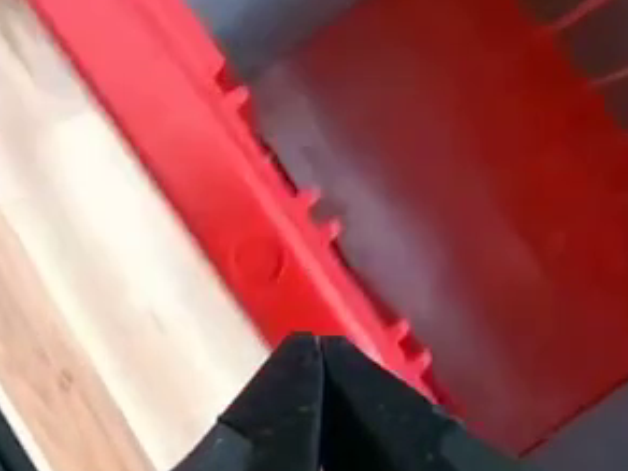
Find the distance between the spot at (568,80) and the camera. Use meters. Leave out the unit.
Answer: 0.328
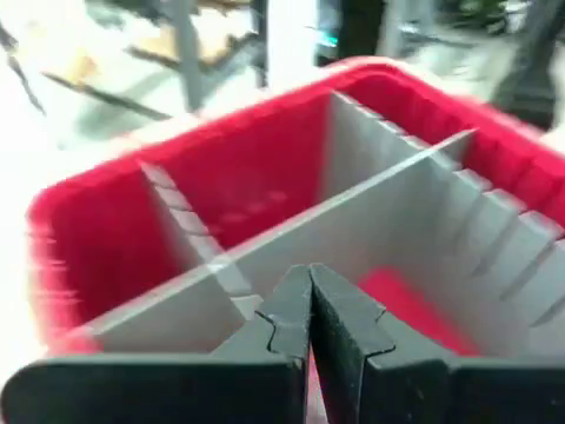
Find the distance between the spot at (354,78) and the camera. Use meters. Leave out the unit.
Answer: 0.415
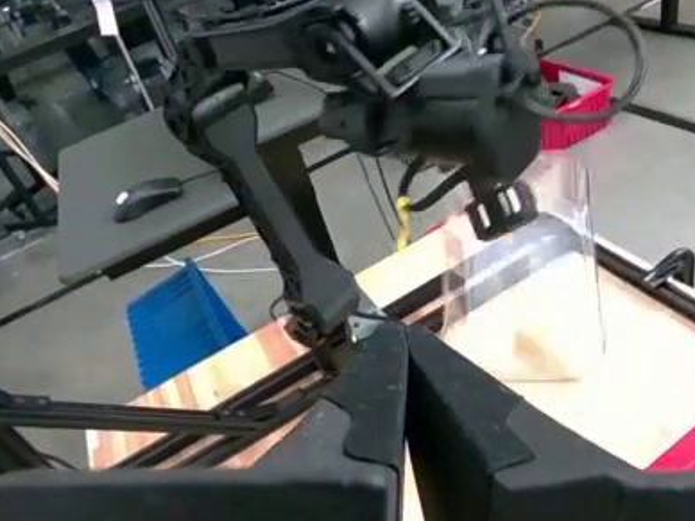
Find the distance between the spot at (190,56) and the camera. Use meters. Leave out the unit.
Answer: 0.508
